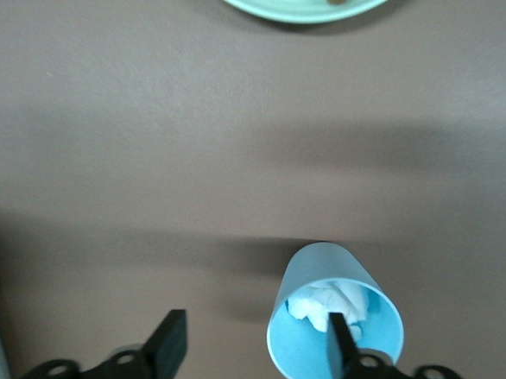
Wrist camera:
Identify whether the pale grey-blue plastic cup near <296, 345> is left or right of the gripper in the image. Relative to the gripper, the pale grey-blue plastic cup near <296, 345> is on the right.
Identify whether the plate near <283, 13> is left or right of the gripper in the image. Relative to the gripper, the plate near <283, 13> is on the right.
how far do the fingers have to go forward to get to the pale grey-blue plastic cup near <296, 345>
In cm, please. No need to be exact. To be level with the pale grey-blue plastic cup near <296, 345>, the gripper must still advance 5 cm.
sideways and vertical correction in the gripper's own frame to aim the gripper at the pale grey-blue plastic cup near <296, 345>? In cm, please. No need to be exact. To line the gripper up with the pale grey-blue plastic cup near <296, 345> in its own frame, it should move 2 cm to the right and 3 cm down.
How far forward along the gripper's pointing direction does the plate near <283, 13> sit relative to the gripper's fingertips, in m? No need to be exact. The axial distance from the jaws to the plate near <283, 13> is 0.06 m.
